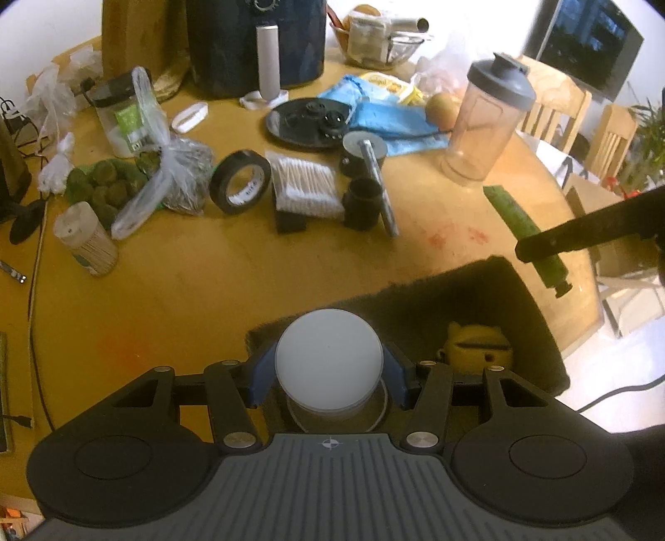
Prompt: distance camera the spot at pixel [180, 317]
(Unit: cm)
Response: 22

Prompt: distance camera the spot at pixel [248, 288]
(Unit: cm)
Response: 24

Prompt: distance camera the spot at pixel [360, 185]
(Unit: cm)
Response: 26

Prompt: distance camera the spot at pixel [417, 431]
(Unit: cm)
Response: 7

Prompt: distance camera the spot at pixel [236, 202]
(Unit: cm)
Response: 27

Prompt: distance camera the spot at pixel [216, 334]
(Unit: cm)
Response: 22

